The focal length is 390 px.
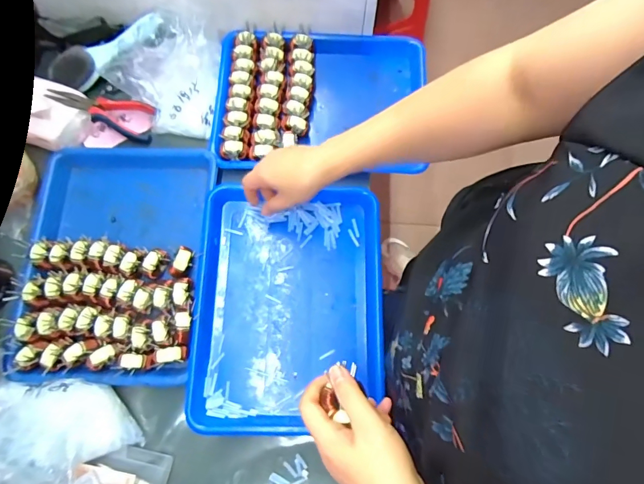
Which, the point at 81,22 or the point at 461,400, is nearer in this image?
the point at 461,400

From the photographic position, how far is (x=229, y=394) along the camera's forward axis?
1.653 ft

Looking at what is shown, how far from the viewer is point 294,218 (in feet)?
1.88

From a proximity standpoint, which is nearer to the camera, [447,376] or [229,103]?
[447,376]

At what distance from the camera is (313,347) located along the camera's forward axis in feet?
1.73

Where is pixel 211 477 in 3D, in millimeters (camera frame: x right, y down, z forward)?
(-141, 301, 495)

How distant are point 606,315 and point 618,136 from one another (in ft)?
0.27

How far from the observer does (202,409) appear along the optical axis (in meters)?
0.49

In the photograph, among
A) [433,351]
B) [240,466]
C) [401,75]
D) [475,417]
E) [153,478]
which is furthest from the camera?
[401,75]

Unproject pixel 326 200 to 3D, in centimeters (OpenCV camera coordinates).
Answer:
(0.7, -6.2, 57.8)

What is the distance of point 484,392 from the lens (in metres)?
0.21

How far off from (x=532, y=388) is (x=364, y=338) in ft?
1.17

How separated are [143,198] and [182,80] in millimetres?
186

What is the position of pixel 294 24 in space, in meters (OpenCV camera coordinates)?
(-0.045, -0.351, 0.627)

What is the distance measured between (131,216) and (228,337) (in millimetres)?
234

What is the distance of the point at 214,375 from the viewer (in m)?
0.51

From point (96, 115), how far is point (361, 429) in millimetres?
571

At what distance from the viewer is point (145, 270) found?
51.9 centimetres

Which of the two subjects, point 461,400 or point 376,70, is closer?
point 461,400

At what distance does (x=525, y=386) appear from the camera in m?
0.19

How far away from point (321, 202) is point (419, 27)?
44.09 inches

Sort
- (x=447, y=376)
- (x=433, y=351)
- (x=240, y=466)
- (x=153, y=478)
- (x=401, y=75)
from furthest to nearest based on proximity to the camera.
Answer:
1. (x=401, y=75)
2. (x=240, y=466)
3. (x=153, y=478)
4. (x=433, y=351)
5. (x=447, y=376)

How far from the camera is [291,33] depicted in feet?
2.08
